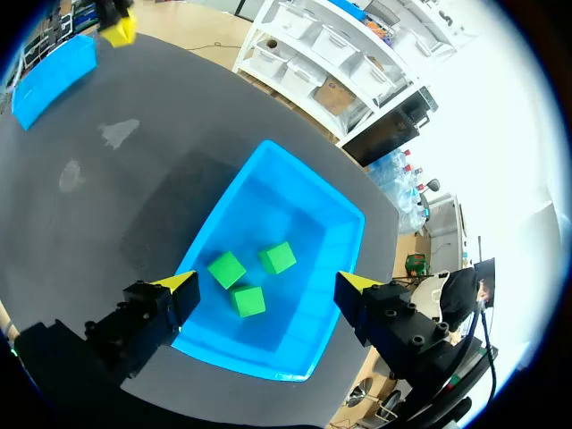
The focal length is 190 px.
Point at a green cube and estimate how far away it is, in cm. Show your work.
Position in the image: (227, 270)
Edges: (217, 258), (236, 280)
Size in pixels = √((236 − 217)² + (280 − 258)²) = 29 px
True size ≈ 3.0 cm
Depth = focal length × true size ÷ size in pixels = 190 × 3.0 ÷ 29 = 19.7 cm
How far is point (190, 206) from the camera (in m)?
0.216
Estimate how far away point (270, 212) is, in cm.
25.5
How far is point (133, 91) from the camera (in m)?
0.212
